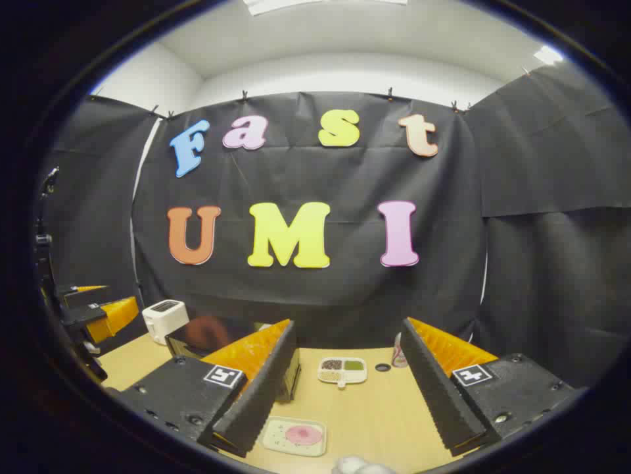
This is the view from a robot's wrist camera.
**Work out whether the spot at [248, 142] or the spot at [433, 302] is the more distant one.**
the spot at [248, 142]

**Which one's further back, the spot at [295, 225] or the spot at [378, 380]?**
the spot at [295, 225]

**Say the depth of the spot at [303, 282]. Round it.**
82 cm

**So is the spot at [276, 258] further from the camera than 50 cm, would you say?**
yes

